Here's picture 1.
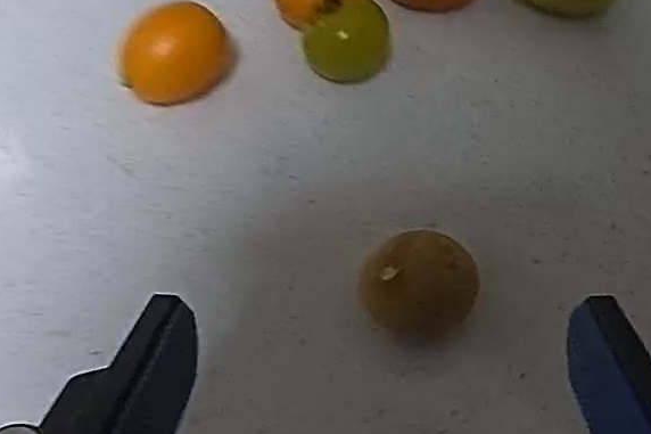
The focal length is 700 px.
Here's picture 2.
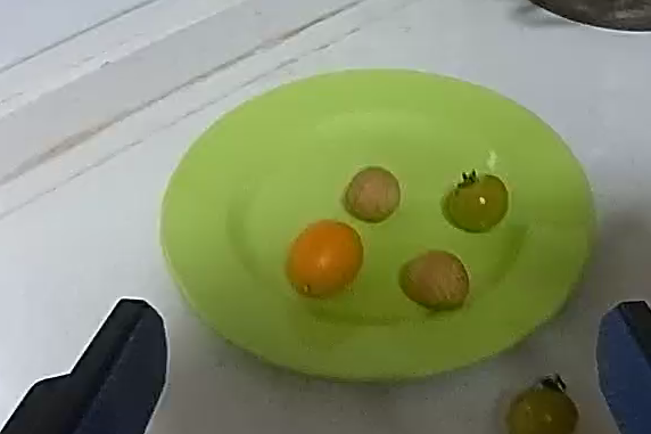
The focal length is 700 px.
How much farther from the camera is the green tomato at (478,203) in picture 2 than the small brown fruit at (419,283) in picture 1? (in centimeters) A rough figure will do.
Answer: 18 centimeters.
